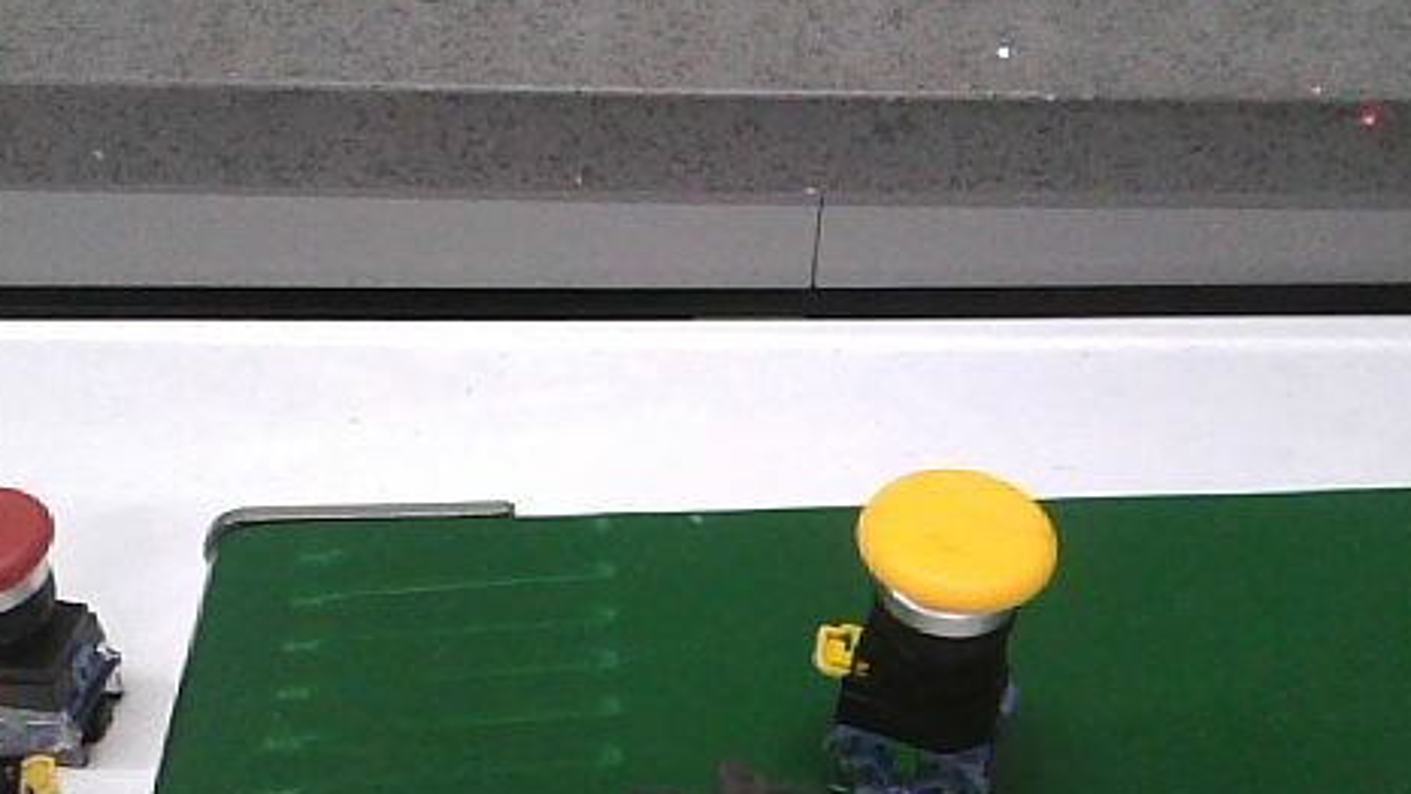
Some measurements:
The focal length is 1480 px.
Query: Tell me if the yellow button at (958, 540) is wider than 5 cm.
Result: No.
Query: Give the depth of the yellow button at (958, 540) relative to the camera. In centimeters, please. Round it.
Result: 29 cm.
